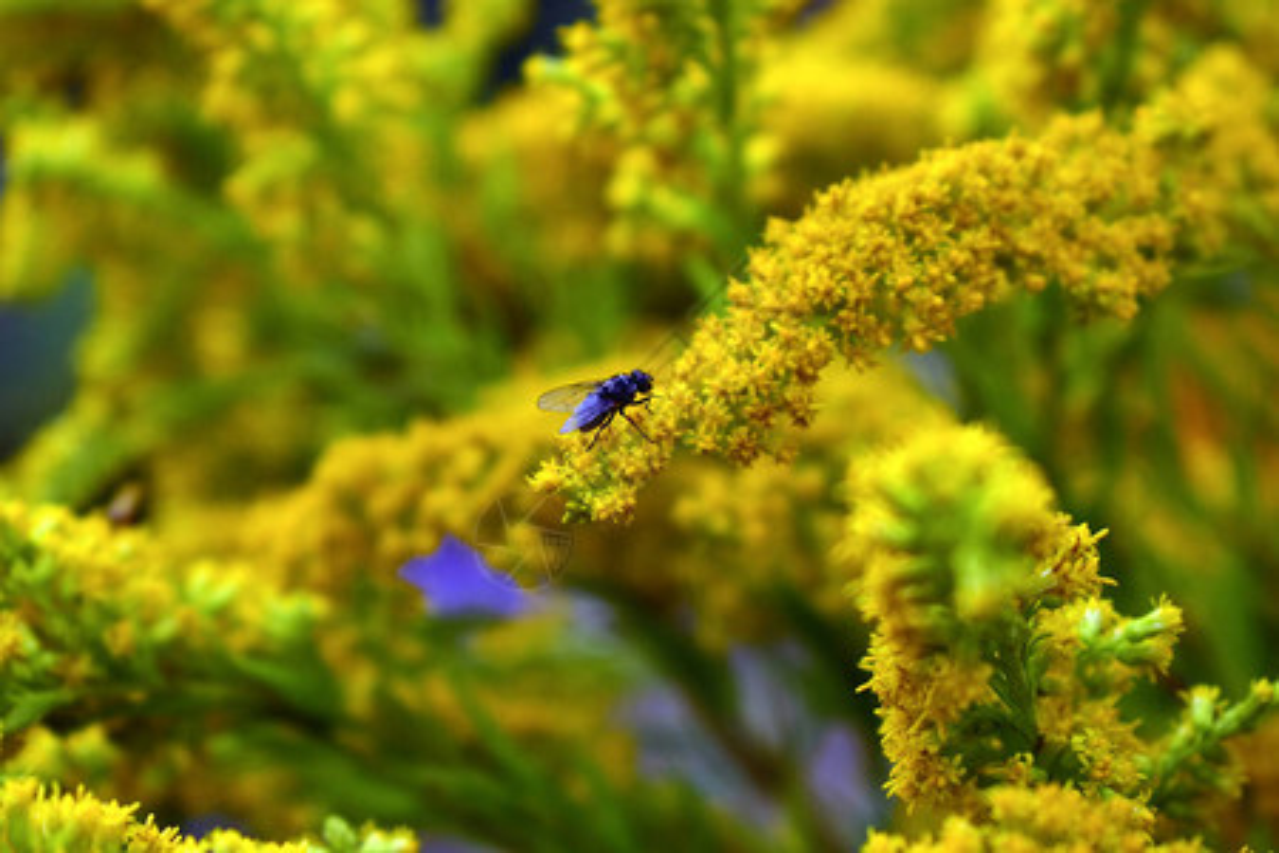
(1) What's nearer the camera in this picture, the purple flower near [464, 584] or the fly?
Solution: fly
